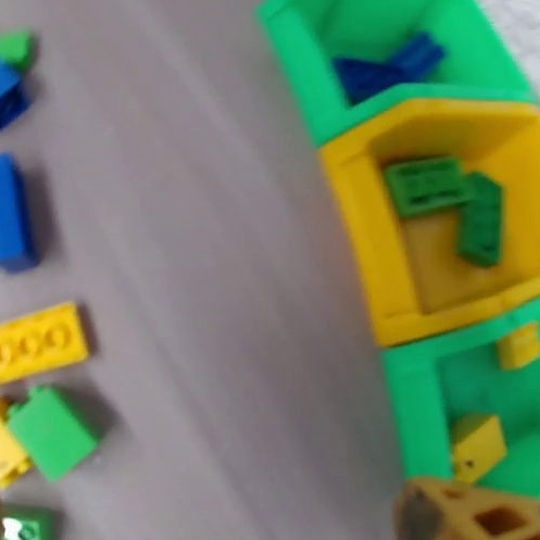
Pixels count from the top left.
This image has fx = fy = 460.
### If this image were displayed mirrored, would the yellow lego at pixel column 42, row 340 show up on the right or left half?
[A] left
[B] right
[B] right

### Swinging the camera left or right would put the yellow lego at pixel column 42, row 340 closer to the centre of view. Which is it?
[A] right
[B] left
[B] left

